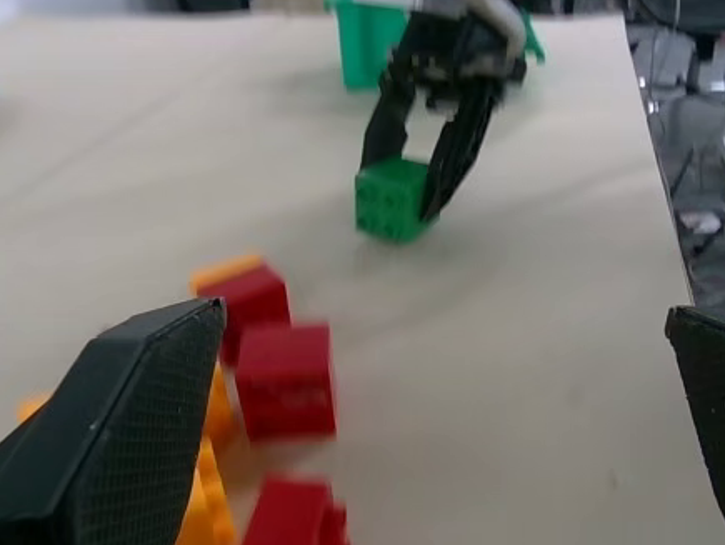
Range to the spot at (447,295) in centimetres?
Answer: 31.7cm
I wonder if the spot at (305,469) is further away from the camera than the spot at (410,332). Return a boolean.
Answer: False
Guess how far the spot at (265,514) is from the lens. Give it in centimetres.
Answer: 17.3cm
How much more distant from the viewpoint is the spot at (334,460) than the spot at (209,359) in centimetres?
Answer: 13.4cm
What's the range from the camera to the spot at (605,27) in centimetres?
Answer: 79.4cm
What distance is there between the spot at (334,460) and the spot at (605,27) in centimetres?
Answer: 74.0cm
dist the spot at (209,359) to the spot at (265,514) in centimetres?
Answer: 9.3cm
